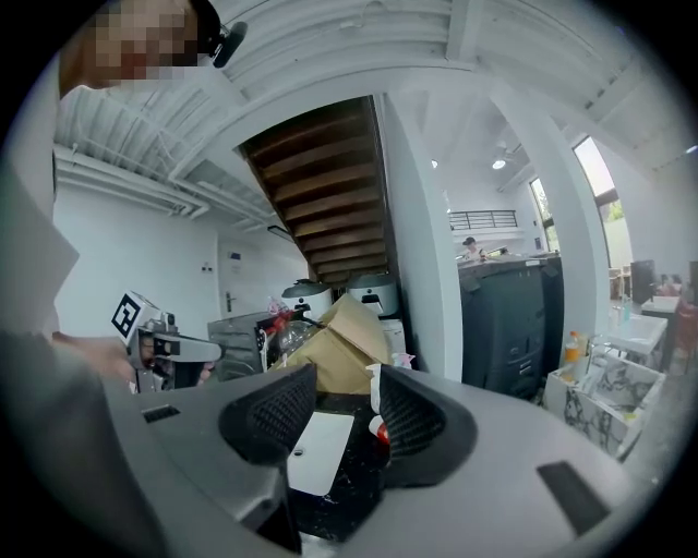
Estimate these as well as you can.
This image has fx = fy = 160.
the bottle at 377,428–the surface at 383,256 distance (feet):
7.7
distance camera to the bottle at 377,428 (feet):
1.1
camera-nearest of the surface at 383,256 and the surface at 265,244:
surface at 383,256
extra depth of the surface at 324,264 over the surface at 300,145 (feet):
4.7
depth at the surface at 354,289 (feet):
5.3
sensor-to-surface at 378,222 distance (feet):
6.6
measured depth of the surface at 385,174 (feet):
5.8
